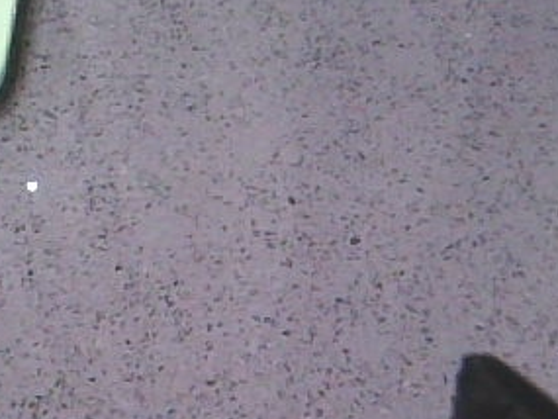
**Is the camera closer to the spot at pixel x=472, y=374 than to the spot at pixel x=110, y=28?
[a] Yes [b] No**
a

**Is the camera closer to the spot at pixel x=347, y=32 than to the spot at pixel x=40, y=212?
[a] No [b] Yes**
a

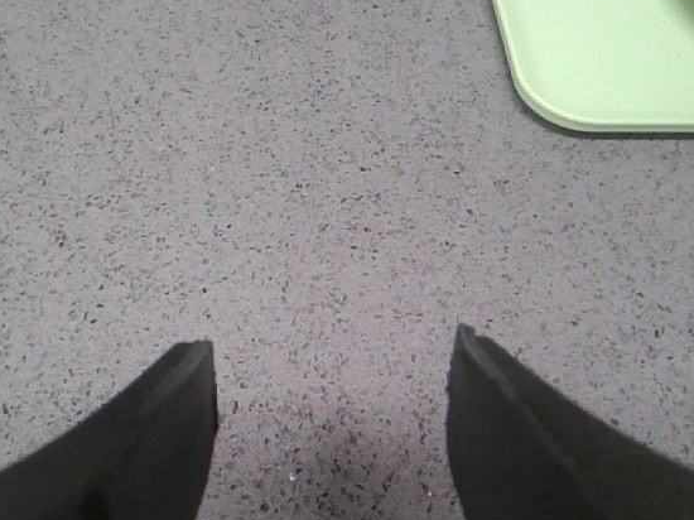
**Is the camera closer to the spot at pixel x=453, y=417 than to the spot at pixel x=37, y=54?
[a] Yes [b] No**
a

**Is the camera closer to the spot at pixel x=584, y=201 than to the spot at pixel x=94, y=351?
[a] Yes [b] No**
b

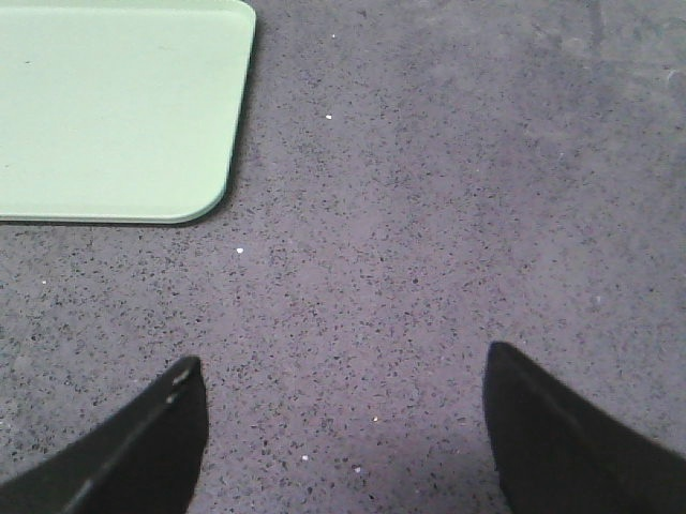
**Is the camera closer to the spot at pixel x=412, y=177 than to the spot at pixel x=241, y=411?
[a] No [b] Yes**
a

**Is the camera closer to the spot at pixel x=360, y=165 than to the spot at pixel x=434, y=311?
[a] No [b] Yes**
a

